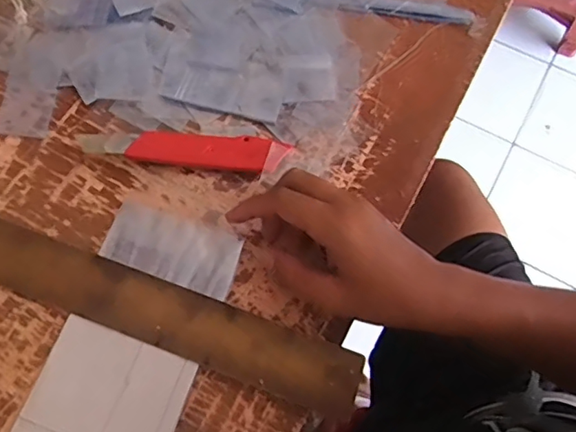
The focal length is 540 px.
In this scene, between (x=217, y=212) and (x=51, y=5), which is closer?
(x=217, y=212)

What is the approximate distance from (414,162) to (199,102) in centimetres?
19.5

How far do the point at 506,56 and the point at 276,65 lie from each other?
1.309m

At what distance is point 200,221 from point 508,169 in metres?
1.377

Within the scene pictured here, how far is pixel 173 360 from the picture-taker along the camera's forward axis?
15.63 inches

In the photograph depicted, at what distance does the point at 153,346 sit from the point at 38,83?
0.843 feet

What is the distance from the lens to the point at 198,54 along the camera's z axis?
19.01 inches

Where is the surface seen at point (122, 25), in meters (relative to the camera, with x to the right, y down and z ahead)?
(-0.151, -0.175, 0.486)

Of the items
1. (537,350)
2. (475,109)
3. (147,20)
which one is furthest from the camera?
(475,109)

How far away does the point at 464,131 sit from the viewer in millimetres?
1551

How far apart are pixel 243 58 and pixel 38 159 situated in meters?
0.199

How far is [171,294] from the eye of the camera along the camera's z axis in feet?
1.352

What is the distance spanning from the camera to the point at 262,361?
1.302 feet

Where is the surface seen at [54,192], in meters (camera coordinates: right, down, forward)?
(-0.194, -0.019, 0.443)

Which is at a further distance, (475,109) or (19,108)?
(475,109)

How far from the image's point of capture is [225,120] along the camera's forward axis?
0.470 metres

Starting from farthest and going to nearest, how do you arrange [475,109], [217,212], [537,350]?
[475,109] → [217,212] → [537,350]

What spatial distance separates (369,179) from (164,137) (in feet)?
0.582

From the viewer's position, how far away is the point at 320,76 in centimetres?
48.7

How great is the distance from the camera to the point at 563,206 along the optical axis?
63.57 inches

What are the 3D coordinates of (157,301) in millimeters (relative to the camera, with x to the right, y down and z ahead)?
(-99, 65, 410)

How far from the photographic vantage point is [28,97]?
0.469m

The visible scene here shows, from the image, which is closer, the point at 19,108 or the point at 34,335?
the point at 34,335
